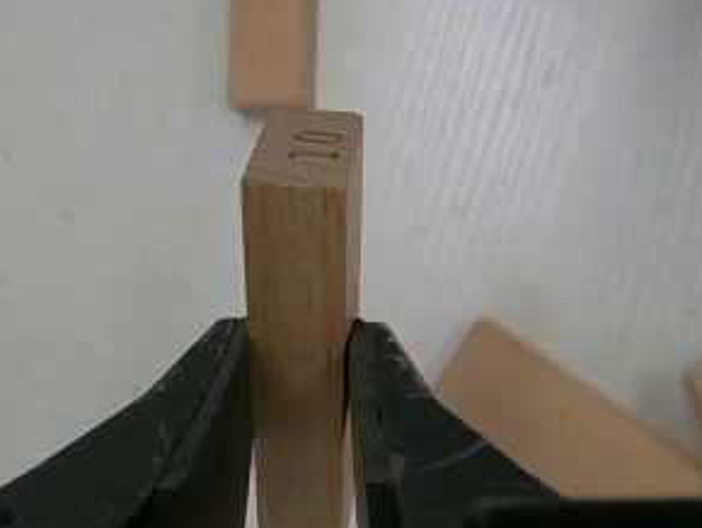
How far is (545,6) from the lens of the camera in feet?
0.945

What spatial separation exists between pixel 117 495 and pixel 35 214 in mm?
265

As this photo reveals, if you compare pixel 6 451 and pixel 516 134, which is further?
pixel 6 451

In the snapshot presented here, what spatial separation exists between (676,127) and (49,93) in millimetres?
208

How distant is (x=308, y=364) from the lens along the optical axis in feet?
0.444

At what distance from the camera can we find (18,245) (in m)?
0.328

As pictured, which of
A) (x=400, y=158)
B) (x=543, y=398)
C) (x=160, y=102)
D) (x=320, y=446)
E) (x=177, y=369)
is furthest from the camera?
(x=160, y=102)

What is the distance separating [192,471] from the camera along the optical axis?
0.095 m

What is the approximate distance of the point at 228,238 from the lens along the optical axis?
0.310 m

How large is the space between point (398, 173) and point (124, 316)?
0.104 m

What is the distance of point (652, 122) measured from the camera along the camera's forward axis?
280 mm

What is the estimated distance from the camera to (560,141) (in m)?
0.286

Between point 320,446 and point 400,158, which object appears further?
point 400,158

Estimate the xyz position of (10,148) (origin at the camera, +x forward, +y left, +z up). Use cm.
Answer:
(33.0, 12.0, 4.1)

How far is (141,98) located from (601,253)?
0.159 m

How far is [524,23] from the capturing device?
0.950 feet

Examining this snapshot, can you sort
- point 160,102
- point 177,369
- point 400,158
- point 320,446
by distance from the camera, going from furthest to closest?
point 160,102
point 400,158
point 320,446
point 177,369

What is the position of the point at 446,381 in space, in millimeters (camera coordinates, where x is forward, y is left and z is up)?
(277, -28, -34)

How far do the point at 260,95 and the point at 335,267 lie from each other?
0.583ft

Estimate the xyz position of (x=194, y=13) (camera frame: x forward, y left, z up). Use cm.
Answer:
(31.6, 5.3, 8.4)

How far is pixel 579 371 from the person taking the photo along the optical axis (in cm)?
28.2

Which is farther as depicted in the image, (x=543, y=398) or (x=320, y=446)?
(x=543, y=398)

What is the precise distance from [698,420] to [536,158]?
0.089 meters
